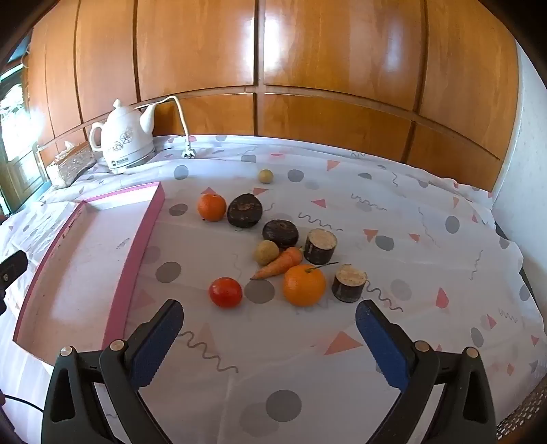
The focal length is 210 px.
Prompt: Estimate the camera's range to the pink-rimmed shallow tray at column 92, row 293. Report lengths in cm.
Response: The camera is 17.9 centimeters from the pink-rimmed shallow tray at column 92, row 293.

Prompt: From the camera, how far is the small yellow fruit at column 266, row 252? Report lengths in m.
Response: It's about 0.225 meters away.

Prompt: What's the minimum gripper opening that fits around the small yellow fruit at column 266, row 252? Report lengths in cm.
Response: I'd put it at 2.8 centimeters.

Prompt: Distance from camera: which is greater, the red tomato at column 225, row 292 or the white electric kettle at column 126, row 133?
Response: That would be the white electric kettle.

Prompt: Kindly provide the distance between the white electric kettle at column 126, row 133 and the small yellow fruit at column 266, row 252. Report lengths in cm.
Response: 47.1 centimeters or so.

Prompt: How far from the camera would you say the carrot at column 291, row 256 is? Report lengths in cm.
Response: Its depth is about 22.3 centimeters.

